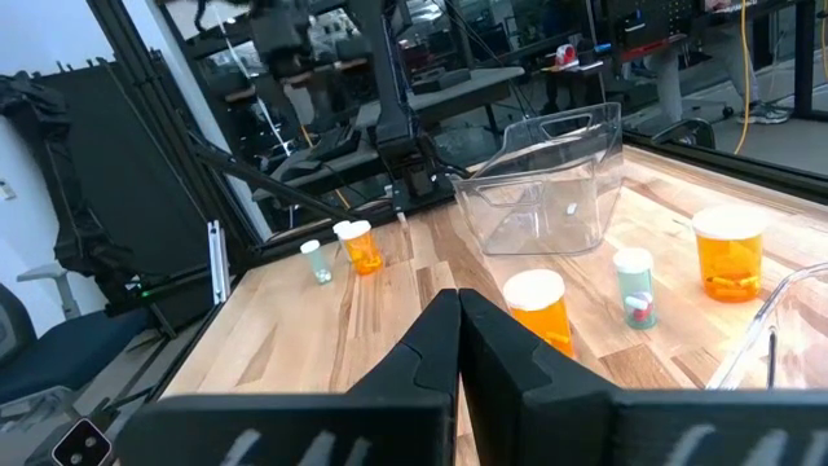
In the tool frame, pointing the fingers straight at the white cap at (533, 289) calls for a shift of 7.3 cm right and 9.7 cm down.
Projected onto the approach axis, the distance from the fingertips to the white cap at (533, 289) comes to 18.7 cm.
